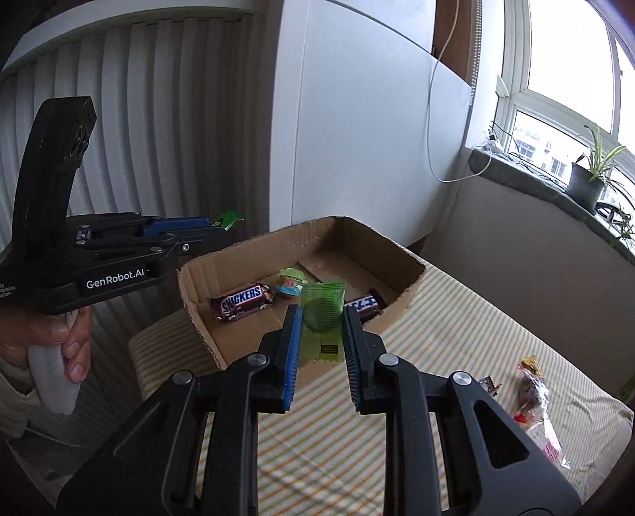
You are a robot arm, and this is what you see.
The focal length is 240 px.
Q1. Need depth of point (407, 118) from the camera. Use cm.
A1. 39.4 cm

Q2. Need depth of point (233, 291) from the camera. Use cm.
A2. 29.5 cm

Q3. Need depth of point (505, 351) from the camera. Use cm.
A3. 24.4 cm

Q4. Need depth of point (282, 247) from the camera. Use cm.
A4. 33.0 cm

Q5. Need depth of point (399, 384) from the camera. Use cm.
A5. 6.3 cm

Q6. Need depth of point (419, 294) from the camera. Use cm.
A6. 33.1 cm

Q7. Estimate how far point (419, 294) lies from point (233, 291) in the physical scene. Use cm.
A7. 25.8 cm

